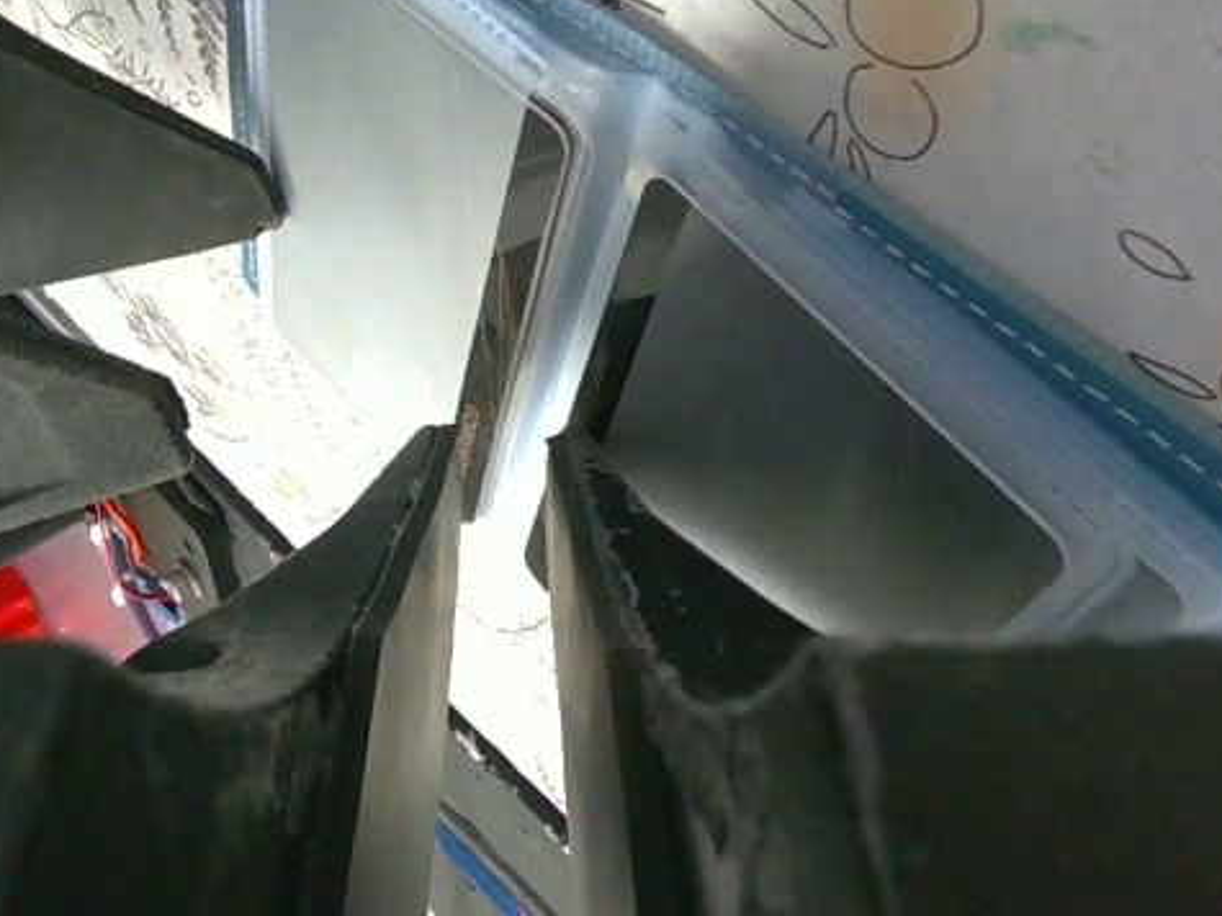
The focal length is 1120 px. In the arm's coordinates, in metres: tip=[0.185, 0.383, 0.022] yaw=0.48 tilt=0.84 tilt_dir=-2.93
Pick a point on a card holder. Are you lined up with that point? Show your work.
Card holder: at (567, 248)
Where the gripper would land, going straight down: (536, 424)
Offset right in the picture ≈ 0.005 m
Offset up in the picture ≈ 0.032 m
Picture right, in the arm's axes = (cos(yaw), sin(yaw)) = (cos(0.48), sin(0.48)) = (0.887, 0.462)
Picture up, in the arm's axes = (-sin(yaw), cos(yaw)) = (-0.462, 0.887)
Move = offset right * picture right + offset up * picture up = 0.005 * (0.887, 0.462) + 0.032 * (-0.462, 0.887) = (-0.010, 0.031) m
Target = tip + move = (0.185, 0.383) + (-0.010, 0.031) = (0.175, 0.414) m
Length of the move = sqrt((-0.010)^2 + 0.031^2) = 0.033 m
Lined up (within 0.02 m)? 0.033 >= 0.02, so no
